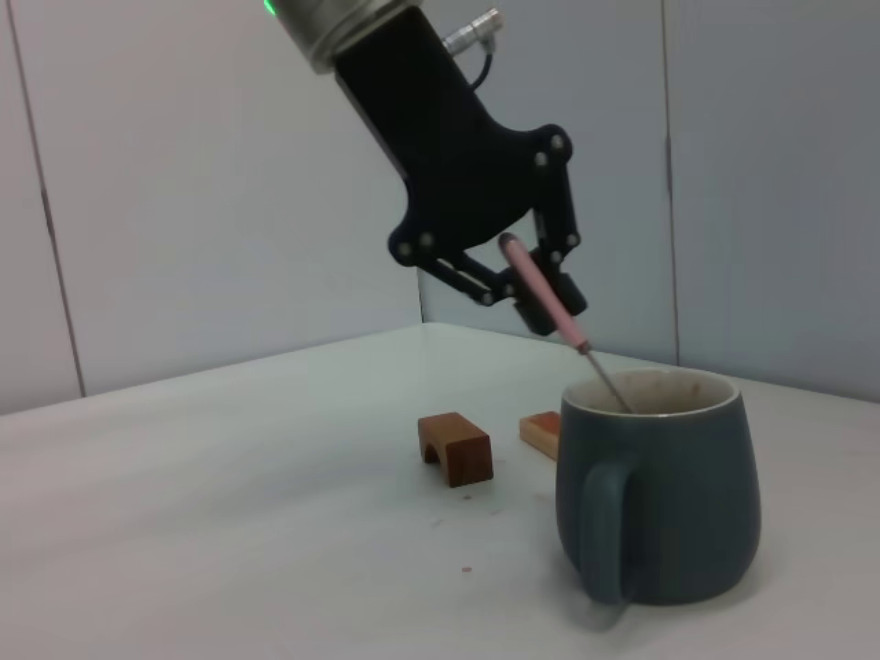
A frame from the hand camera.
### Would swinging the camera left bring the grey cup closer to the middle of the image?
no

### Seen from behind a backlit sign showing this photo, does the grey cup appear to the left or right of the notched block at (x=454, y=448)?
left

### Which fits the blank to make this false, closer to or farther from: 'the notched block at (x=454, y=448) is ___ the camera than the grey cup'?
closer to

